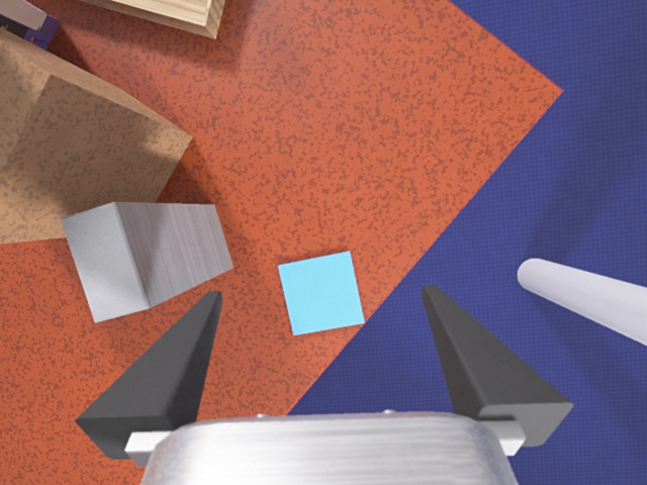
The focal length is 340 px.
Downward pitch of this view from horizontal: 82 deg
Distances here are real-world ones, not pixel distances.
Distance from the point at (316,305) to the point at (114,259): 139 mm
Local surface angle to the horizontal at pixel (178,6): 0 deg
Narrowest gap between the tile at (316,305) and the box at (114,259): 34 mm
